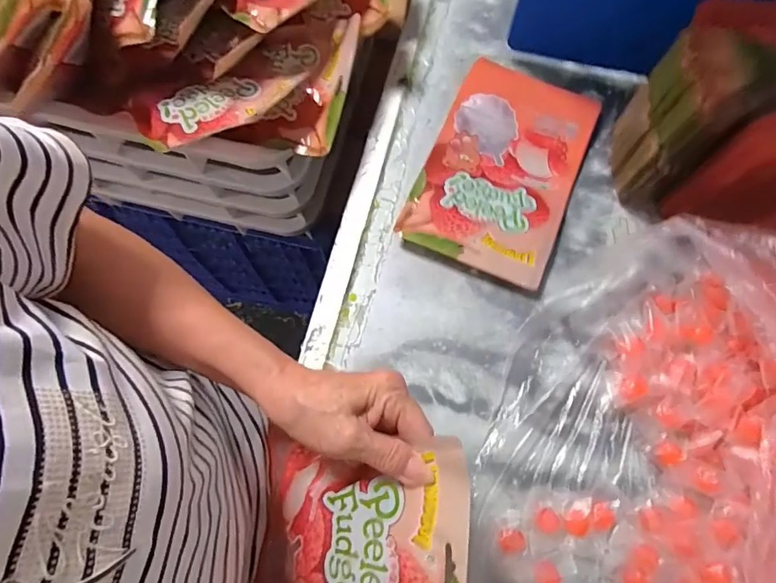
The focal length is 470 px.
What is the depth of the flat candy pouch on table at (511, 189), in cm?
51.8
